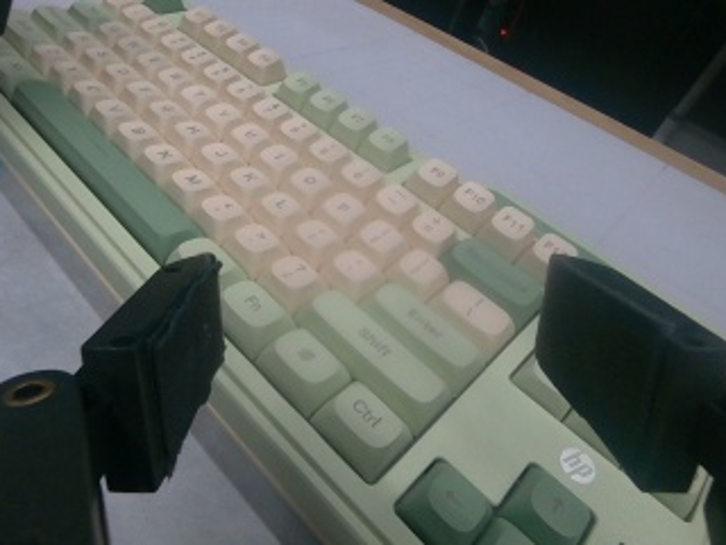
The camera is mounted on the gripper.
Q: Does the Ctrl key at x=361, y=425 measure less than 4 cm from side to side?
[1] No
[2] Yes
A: 2
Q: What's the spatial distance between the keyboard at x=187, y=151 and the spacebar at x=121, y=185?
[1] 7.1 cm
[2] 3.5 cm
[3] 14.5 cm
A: 2
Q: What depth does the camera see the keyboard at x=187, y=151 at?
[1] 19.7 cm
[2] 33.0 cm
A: 1
